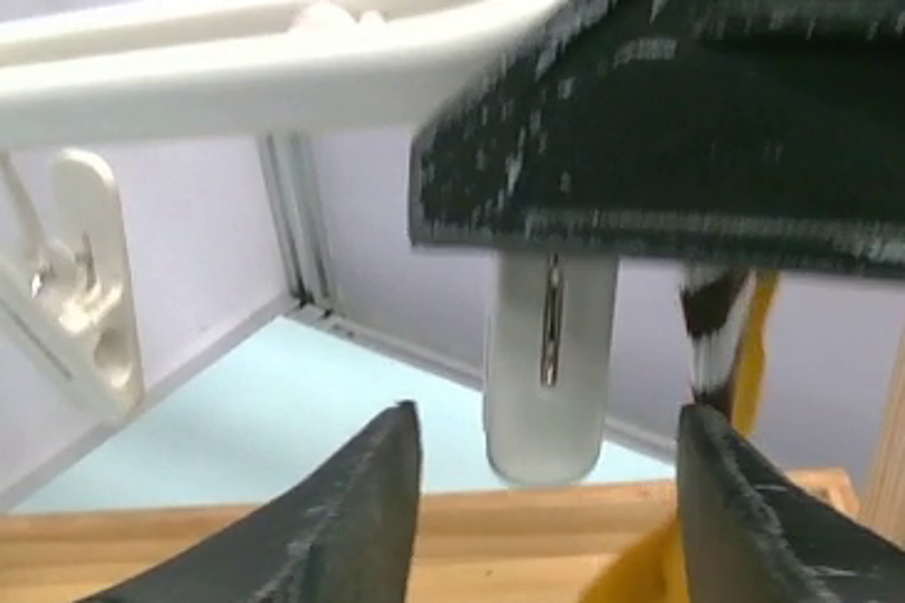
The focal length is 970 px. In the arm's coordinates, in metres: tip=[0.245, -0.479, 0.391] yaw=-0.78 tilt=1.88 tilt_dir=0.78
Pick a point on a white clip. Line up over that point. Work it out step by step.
White clip: at (551, 331)
Going straight down, the gripper lands at: (544, 430)
Error right in the picture ≈ 0.001 m
Error up in the picture ≈ -0.016 m, after correcting for the viewing angle (in raw pixels, the point is above the landing spot)
Picture right, in the arm's axes = (cos(yaw), sin(yaw)) = (cos(-0.78), sin(-0.78)) = (0.711, -0.703)
Picture up, in the arm's axes = (-sin(yaw), cos(yaw)) = (0.703, 0.711)
Move = error right × picture right + error up × picture up = 0.001 × (0.711, -0.703) + (-0.016) × (0.703, 0.711) = (-0.011, -0.012) m
New position = tip + move = (0.245, -0.479) + (-0.011, -0.012) = (0.234, -0.491) m
Length of the move = √((-0.011)² + (-0.012)²) = 0.016 m
Lined up before the move (within 0.02 m)? 0.016 < 0.02, so yes
